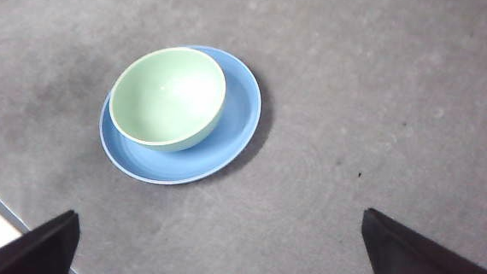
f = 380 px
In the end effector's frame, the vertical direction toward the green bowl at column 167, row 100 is down.
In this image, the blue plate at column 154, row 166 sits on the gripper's left.
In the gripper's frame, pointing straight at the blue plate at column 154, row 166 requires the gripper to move down.
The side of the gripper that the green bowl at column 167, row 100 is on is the left.
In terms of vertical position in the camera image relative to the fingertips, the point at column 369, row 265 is further down.
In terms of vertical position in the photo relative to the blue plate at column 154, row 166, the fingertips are further down.
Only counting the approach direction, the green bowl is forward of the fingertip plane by 361 mm.
